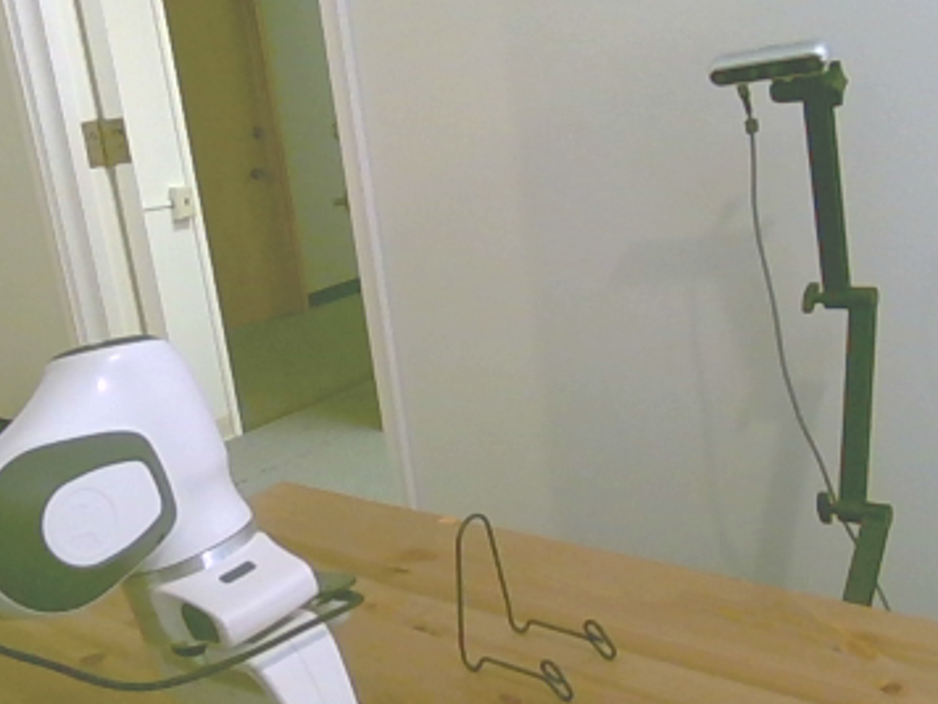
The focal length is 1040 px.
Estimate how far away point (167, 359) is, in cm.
60.4
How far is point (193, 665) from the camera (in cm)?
66.4
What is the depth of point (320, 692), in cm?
57.2
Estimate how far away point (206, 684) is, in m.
0.652
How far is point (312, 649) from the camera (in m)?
0.576
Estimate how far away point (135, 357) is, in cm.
58.8
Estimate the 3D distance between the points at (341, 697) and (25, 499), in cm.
20.3
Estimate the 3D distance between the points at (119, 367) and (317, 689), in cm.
20.9
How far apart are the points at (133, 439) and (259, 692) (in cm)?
16.2
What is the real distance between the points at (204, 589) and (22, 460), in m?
0.128
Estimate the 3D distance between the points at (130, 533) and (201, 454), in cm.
7.4
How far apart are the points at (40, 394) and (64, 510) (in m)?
0.086
